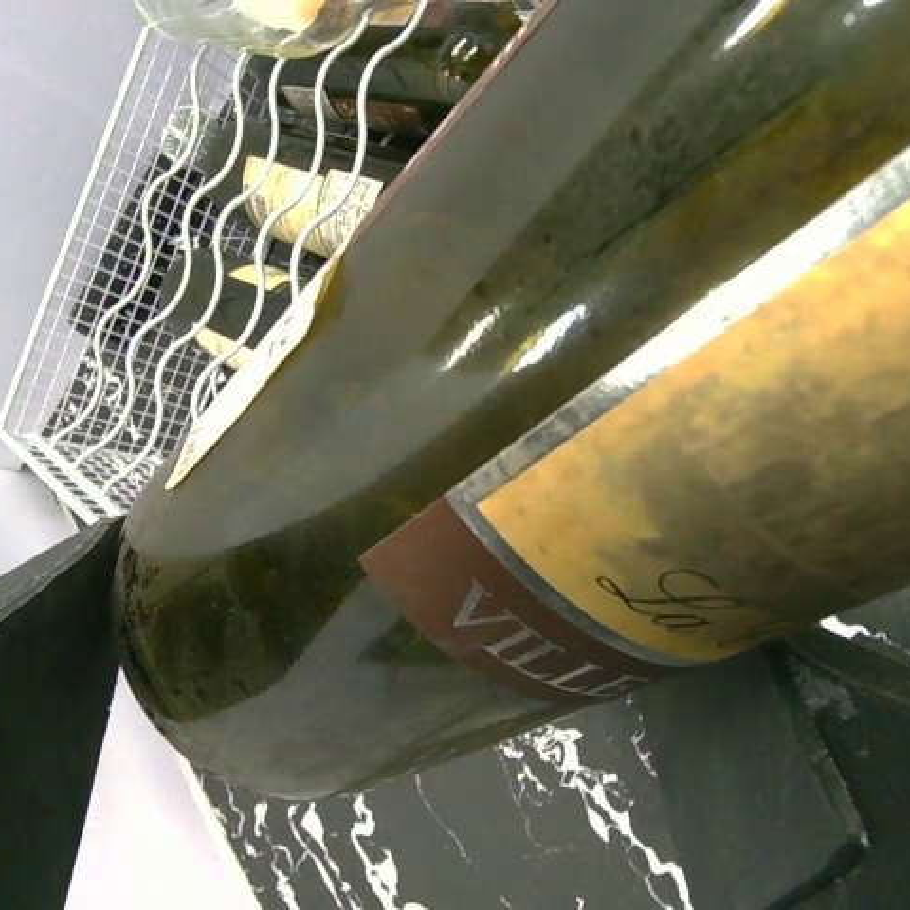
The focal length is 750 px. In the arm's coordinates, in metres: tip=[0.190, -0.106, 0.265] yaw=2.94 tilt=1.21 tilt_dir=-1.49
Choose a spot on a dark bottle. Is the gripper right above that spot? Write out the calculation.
Dark bottle: pixel (433, 71)
Going straight down, the gripper lands at: (382, 551)
Offset right in the picture ≈ -0.094 m (measured in the arm's xy plane; from this camera angle, the point appears right of the landing spot)
Offset up in the picture ≈ 0.287 m
Picture right, in the arm's axes = (cos(yaw), sin(yaw)) = (cos(2.94), sin(2.94)) = (-0.980, 0.200)
Picture up, in the arm's axes = (-sin(yaw), cos(yaw)) = (-0.200, -0.980)
Move = offset right × picture right + offset up × picture up = -0.094 × (-0.980, 0.200) + 0.287 × (-0.200, -0.980) = (0.035, -0.300) m
New position = tip + move = (0.190, -0.106) + (0.035, -0.300) = (0.225, -0.406) m
Length of the move = √(0.035² + (-0.300)²) = 0.302 m
Lined up (within 0.02 m)? 0.302 ≥ 0.02, so no
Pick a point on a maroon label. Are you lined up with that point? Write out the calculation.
Maroon label: pixel (450, 586)
Going straight down, the gripper lands at: (382, 551)
Offset right in the picture ≈ 0.047 m
Offset up in the picture ≈ -0.012 m
Picture right, in the arm's axes = (cos(yaw), sin(yaw)) = (cos(2.94), sin(2.94)) = (-0.980, 0.200)
Picture up, in the arm's axes = (-sin(yaw), cos(yaw)) = (-0.200, -0.980)
Move = offset right × picture right + offset up × picture up = 0.047 × (-0.980, 0.200) + (-0.012) × (-0.200, -0.980) = (-0.044, 0.021) m
New position = tip + move = (0.190, -0.106) + (-0.044, 0.021) = (0.146, -0.085) m
Length of the move = √((-0.044)² + 0.021²) = 0.049 m
Lined up (within 0.02 m)? 0.049 ≥ 0.02, so no
